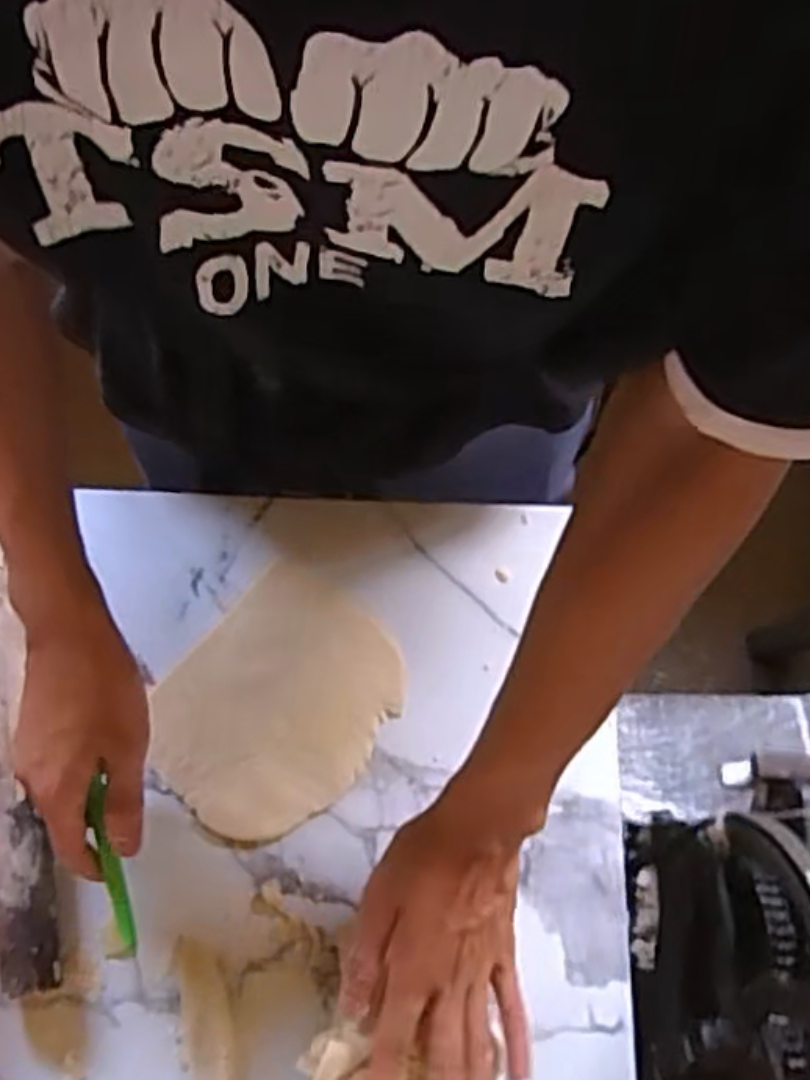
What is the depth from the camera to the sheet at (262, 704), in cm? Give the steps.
Edges: (377, 616), (185, 808)
Physical size across the view ≈ 16.7 cm
Size in the image = √((377 - 185)² + (808 - 616)²) = 272 px
Focal length ≈ 960 px
Distance = focal length · physical size / size in the image = 960 · 16.7 / 272 = 58.9 cm
